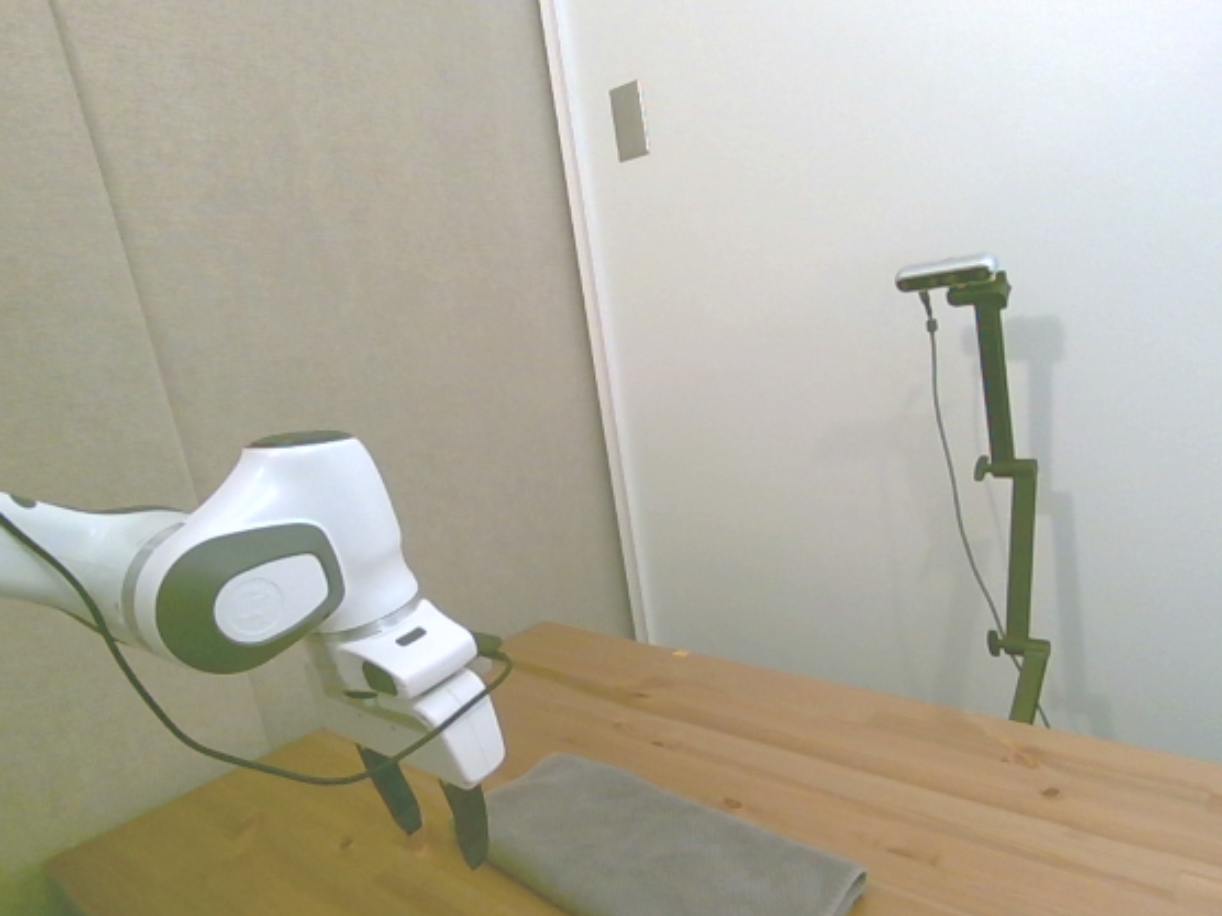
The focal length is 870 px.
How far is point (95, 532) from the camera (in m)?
0.57
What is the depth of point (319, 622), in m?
0.56
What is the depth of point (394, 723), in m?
0.64
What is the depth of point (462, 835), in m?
0.66
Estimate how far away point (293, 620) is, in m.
0.54
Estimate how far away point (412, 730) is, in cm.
62.4
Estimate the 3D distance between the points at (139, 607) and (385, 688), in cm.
15.5
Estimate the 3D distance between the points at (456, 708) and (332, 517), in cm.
15.2
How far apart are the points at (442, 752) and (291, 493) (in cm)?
20.4
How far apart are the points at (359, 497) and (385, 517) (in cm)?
2.6
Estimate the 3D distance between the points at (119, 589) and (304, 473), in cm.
13.0
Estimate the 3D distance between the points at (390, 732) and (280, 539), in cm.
18.8
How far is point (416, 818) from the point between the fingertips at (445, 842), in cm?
4.1
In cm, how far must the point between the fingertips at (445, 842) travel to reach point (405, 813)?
4.4
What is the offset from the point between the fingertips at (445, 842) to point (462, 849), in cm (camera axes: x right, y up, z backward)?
2.5, 1.1, 4.3
